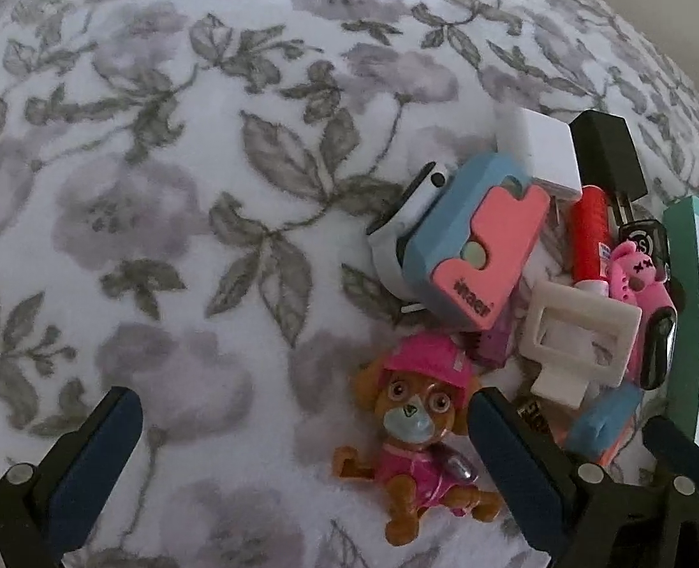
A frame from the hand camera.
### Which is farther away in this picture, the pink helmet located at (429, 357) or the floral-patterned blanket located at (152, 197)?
The floral-patterned blanket

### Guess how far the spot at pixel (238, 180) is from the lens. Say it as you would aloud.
Sixteen centimetres

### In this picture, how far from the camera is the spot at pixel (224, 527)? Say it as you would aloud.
Twelve centimetres

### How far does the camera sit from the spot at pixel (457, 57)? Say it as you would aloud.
Twenty-one centimetres

